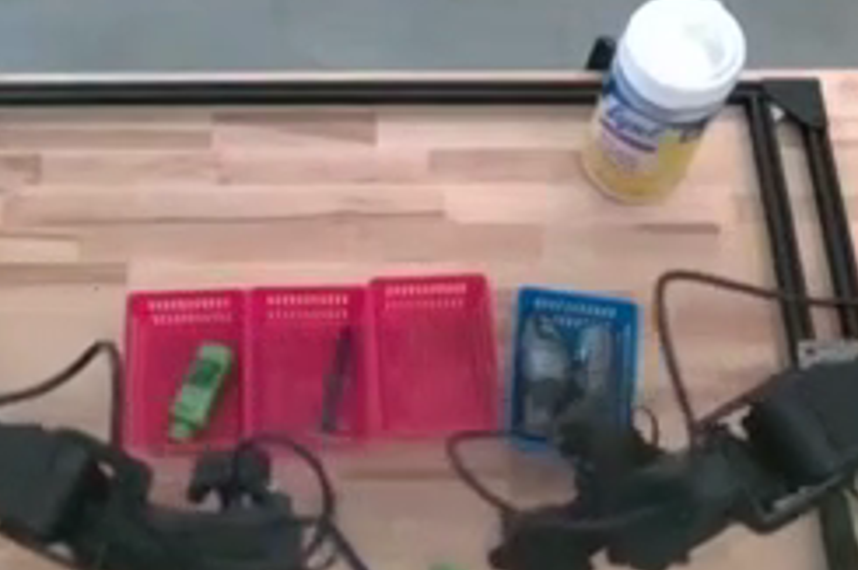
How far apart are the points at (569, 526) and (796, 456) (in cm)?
15.9
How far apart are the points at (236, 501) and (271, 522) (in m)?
0.04
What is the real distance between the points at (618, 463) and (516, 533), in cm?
9.0
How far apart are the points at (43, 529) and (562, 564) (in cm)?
34.0
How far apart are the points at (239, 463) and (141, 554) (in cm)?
16.5
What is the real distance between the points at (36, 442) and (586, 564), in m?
0.38
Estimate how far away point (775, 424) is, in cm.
69.8
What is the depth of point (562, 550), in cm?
75.2
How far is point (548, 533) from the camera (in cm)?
75.0
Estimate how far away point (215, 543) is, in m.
0.70
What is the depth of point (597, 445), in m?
0.78
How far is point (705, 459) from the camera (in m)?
0.71
